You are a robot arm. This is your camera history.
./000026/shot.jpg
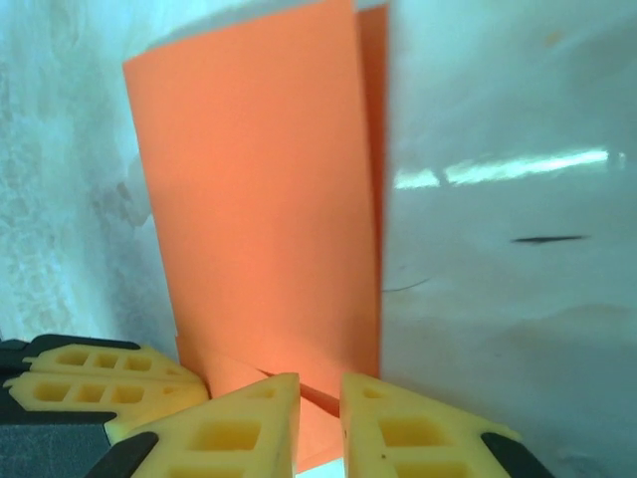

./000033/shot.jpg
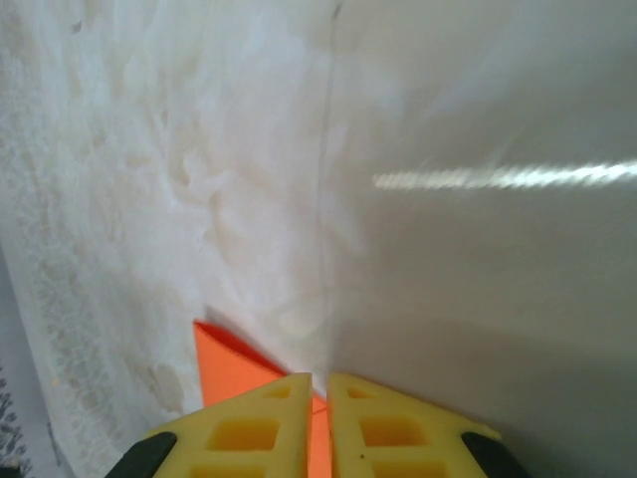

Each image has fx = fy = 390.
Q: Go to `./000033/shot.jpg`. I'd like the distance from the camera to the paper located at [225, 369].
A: about 12.7 cm
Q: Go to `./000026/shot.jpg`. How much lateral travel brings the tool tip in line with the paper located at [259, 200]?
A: 1.7 cm to the left
